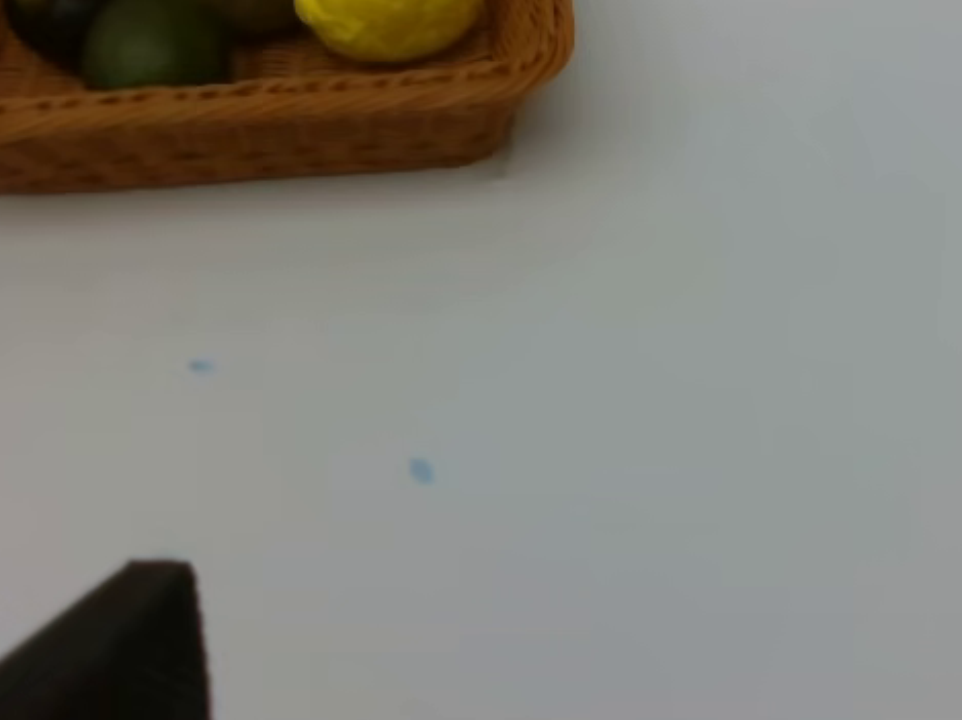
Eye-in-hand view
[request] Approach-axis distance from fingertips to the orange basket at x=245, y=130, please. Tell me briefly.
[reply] 15.5 inches ahead.
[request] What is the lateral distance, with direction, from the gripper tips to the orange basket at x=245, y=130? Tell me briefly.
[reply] About 5.6 inches to the left, I think.
